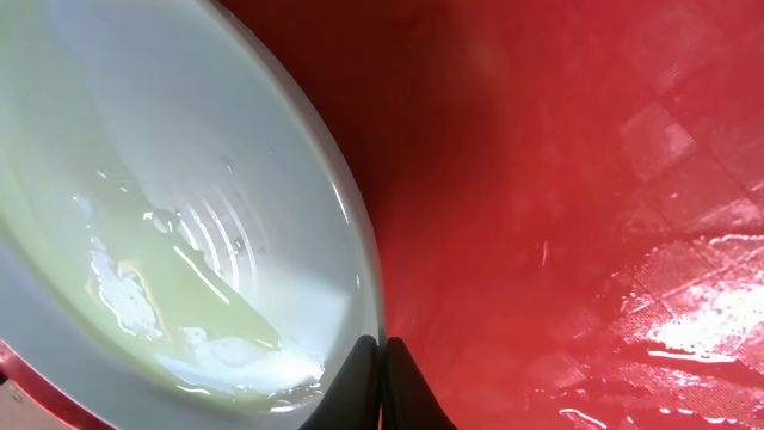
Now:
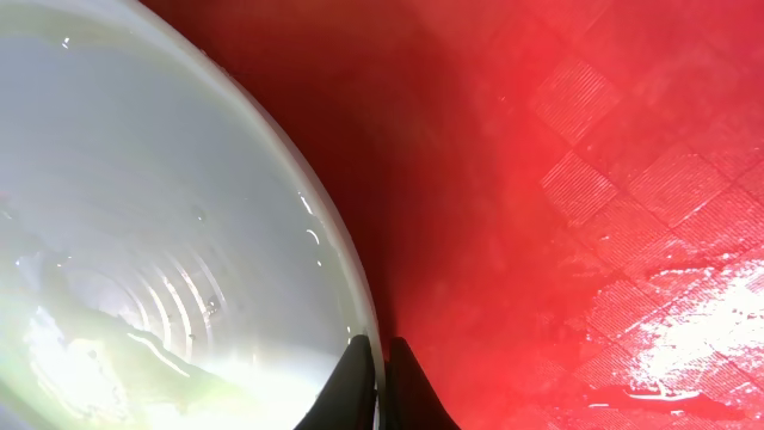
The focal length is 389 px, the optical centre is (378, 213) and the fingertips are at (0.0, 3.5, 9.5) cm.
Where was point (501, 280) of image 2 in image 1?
[556, 228]
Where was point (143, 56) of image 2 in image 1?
out of view
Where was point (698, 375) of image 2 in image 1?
[739, 342]
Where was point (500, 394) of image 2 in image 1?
[533, 338]
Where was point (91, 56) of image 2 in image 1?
out of view
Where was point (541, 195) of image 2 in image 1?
[615, 145]
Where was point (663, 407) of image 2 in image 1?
[694, 368]
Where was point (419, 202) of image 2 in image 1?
[484, 141]
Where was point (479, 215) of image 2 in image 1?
[544, 160]
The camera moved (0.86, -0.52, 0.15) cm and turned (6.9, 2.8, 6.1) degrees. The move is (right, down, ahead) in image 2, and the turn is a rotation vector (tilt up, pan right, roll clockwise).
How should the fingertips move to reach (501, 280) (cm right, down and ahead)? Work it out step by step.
Match in image 1: (556, 228)
Lens distortion: small
With the camera's turn undone = (556, 228) rotated by (-6.9, -2.8, -6.1) degrees = (538, 257)
Disparity in x = 538 - 501 = 37 px
Pixels from centre = 538 - 378 = 160 px
Depth = (focal length × move right - pixels from centre × move ahead) / disparity = (389 × 0.86 - 160 × 0.15) / 37 = (334.54 - 24) / 37 = 310.54 / 37 = 8.4 cm
Right of the camera = (x - centre x) × depth / focal length = (501 - 378) × 8.4 / 389 = 2.7 cm
Down from the camera = (y - centre y) × depth / focal length = (280 - 213) × 8.4 / 389 = 1.4 cm
Offset = (right, down, depth) - fingertips = (2.7, 1.4, 8.4) - (0.0, 3.5, 9.5) = (2.7, -2.1, -1.1) cm
Between the fingers? no
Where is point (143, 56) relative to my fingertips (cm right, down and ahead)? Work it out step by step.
Match in image 1: out of view, so can't triangulate
Depth ≈ 9.0 cm
Right of the camera = (x - centre x) × depth / focal length = (143 - 378) × 9.0 / 389 = -5.4 cm
Down from the camera = (y - centre y) × depth / focal length = (56 - 213) × 9.0 / 389 = -3.6 cm
Offset = (right, down, depth) - fingertips = (-5.4, -3.6, 9.0) - (0.0, 3.5, 9.5) = (-5.4, -7.1, -0.5) cm
Between the fingers? no
